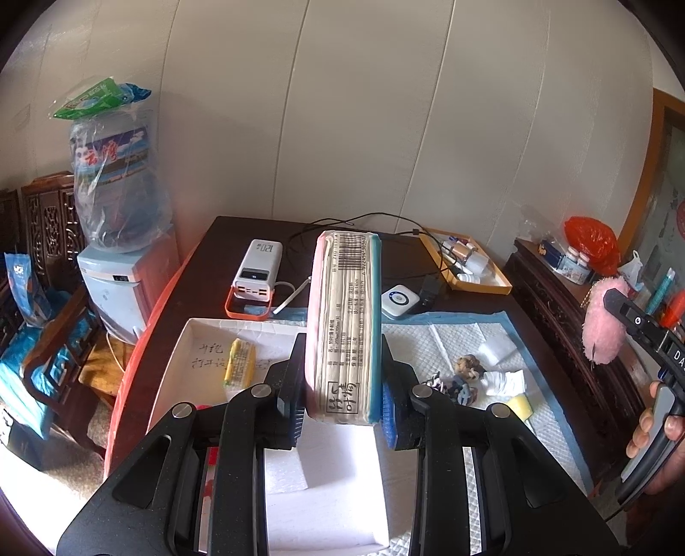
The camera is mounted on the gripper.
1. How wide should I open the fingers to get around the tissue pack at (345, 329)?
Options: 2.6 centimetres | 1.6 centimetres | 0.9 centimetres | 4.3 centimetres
2.6 centimetres
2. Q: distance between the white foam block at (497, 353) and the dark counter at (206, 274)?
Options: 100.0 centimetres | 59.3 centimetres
59.3 centimetres
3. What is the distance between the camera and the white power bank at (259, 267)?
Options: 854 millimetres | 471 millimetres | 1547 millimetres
471 millimetres
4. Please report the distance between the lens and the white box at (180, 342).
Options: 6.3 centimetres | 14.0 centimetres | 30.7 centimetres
30.7 centimetres
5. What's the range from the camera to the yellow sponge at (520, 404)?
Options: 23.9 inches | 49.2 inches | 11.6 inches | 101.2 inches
11.6 inches
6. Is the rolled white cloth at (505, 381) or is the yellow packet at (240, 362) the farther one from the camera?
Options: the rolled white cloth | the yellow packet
the rolled white cloth
